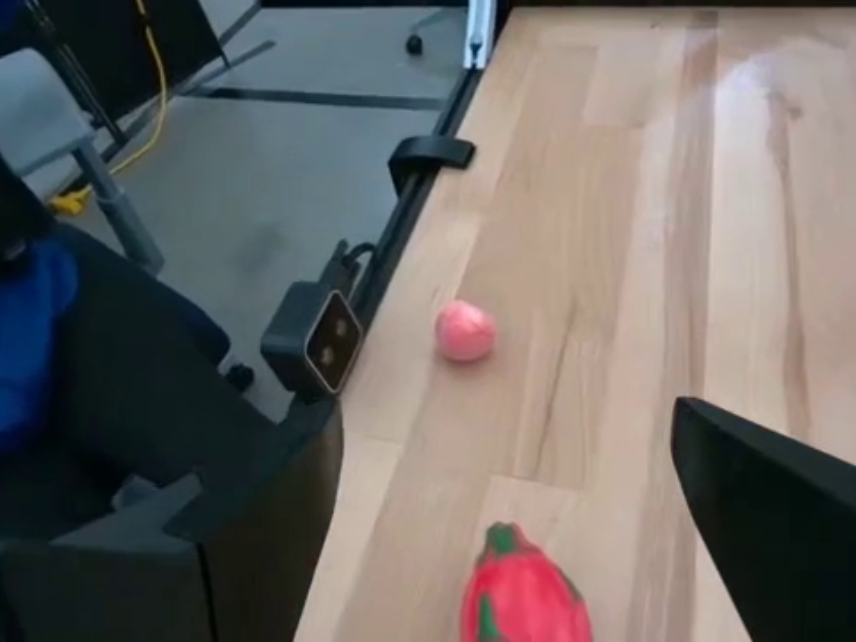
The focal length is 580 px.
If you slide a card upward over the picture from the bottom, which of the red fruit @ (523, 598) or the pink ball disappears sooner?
The red fruit.
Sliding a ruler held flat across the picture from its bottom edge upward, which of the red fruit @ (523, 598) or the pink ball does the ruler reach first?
The red fruit.
